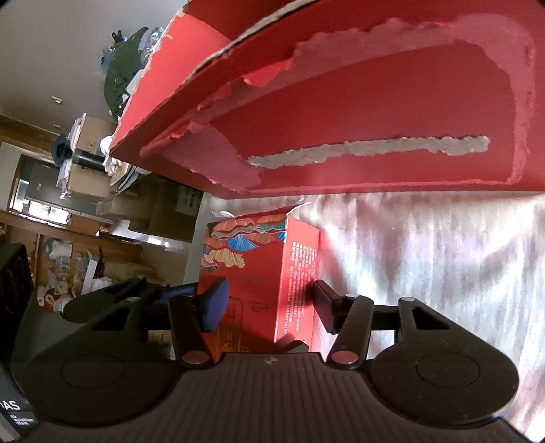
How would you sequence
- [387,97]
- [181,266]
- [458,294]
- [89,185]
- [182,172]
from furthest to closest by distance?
[181,266], [89,185], [182,172], [458,294], [387,97]

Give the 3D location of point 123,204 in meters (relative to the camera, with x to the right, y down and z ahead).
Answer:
(-0.685, -0.075, 1.031)

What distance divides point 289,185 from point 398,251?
3.29 inches

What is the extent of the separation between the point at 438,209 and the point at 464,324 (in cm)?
6.7

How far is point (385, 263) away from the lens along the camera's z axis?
140mm

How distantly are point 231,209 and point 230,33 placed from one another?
8.19 inches

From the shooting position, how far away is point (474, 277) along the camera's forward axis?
10.1cm

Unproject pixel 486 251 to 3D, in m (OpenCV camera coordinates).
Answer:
(0.115, 0.017, 0.100)

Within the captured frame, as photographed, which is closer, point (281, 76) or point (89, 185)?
point (281, 76)

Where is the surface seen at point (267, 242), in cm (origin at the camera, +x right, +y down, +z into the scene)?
(-0.2, 1.2, 13.7)

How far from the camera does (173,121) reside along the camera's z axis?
0.102 metres

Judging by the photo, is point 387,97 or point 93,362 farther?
point 387,97

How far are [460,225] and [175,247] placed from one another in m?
2.030

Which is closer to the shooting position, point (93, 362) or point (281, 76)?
point (93, 362)

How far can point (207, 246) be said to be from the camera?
0.171 metres

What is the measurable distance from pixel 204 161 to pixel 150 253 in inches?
95.66

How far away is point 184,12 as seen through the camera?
196 millimetres

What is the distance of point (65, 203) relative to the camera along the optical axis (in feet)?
9.442

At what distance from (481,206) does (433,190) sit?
0.031 meters

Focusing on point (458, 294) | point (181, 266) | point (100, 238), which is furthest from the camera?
point (100, 238)

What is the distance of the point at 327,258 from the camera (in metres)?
0.167

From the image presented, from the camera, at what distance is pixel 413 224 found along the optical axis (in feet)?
0.432

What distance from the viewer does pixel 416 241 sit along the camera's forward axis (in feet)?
0.422
